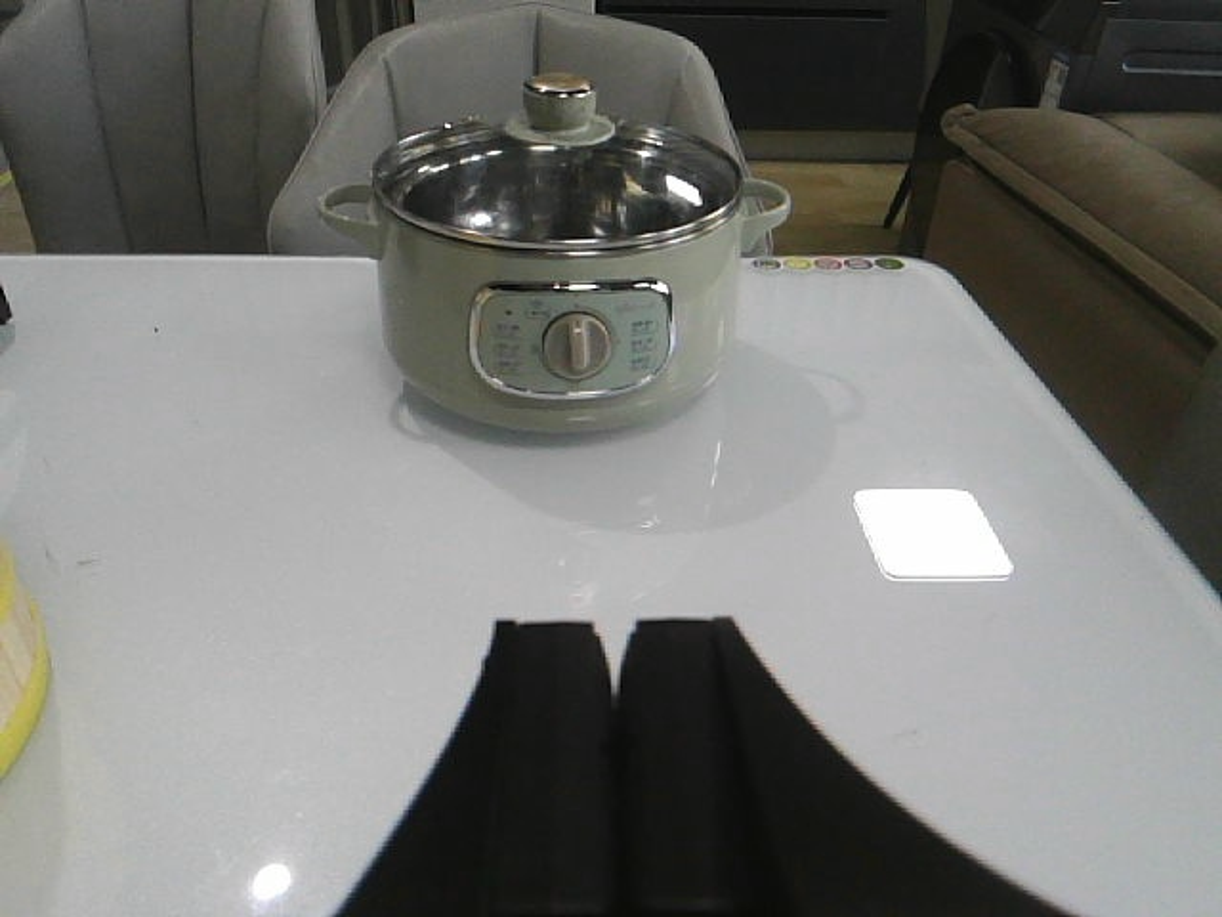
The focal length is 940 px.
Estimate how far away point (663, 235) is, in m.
0.536
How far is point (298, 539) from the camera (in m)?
0.526
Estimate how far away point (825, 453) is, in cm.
61.1
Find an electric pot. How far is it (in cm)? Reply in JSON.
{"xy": [558, 247], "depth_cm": 51.8}
